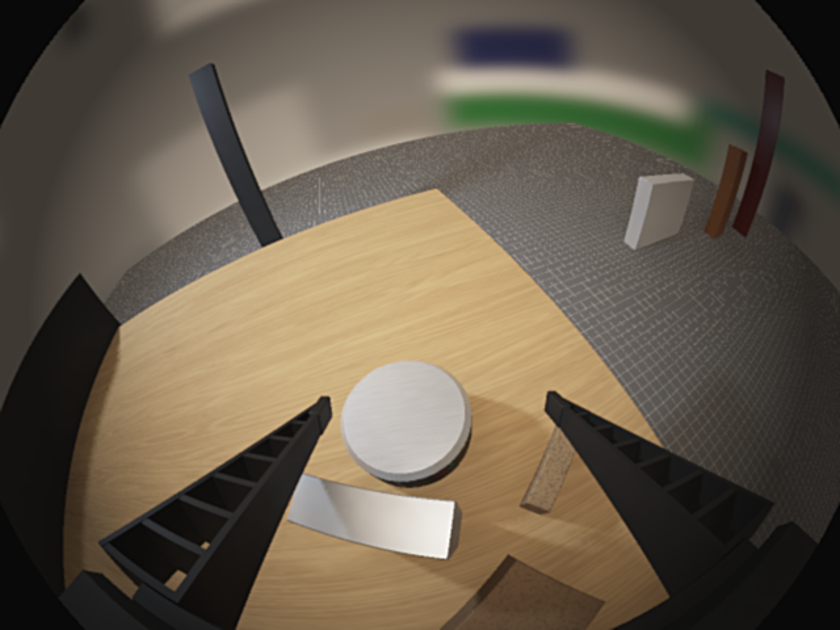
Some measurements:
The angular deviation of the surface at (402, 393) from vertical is 90°.
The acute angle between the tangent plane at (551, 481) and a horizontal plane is 0°.
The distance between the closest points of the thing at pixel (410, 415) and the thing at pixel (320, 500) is 13 millimeters.
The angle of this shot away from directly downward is 44°.
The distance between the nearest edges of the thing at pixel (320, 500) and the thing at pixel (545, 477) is 36 millimeters.
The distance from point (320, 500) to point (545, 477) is 118 millimeters.
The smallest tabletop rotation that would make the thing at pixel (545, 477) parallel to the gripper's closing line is 57°.
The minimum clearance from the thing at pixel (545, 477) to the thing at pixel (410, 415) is 48 millimeters.
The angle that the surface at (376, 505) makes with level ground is 0°.
